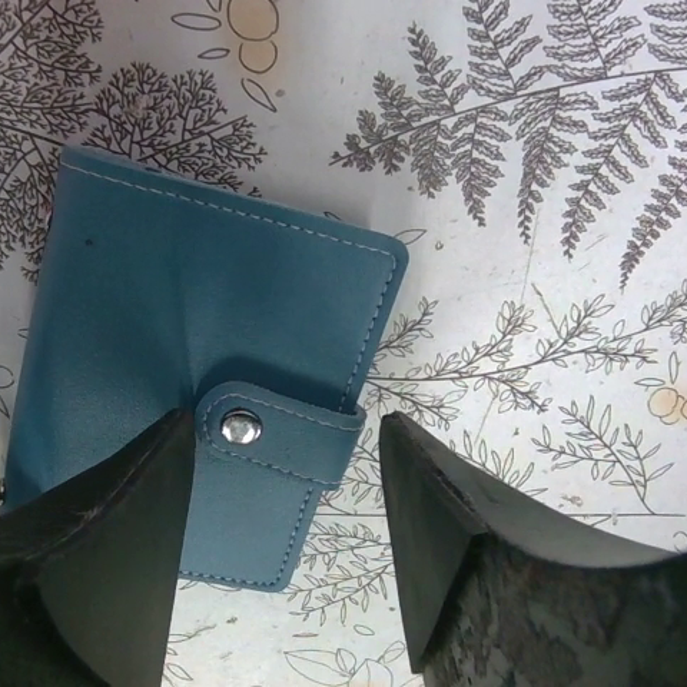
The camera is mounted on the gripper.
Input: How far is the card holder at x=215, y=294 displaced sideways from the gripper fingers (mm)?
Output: left 16 mm
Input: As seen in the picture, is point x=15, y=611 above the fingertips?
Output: no
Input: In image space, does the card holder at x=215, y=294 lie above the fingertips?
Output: yes
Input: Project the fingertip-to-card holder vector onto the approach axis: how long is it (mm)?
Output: 14 mm
